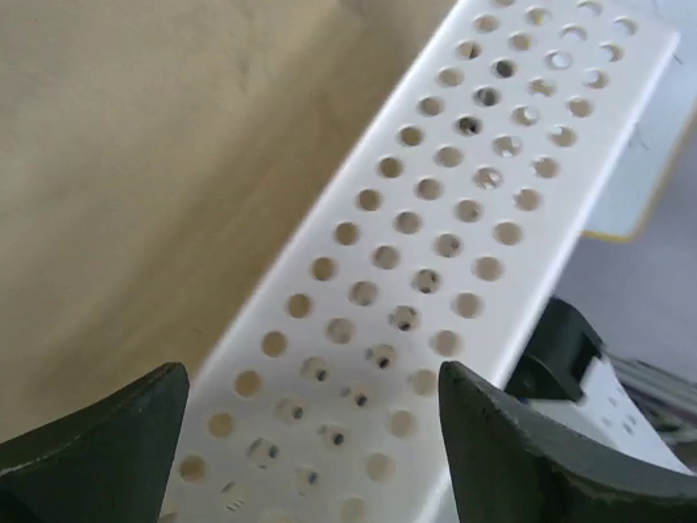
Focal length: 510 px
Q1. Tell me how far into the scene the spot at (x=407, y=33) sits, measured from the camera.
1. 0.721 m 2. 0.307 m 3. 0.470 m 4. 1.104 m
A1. 2. 0.307 m

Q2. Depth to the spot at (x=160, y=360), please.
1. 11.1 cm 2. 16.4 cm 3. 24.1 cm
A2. 3. 24.1 cm

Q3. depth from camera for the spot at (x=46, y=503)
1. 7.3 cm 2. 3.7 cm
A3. 1. 7.3 cm

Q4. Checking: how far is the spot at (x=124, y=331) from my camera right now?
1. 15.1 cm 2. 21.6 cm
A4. 2. 21.6 cm

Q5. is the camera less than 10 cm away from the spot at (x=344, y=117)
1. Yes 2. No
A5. 2. No

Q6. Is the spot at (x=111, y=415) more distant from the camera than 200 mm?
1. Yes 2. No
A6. 2. No

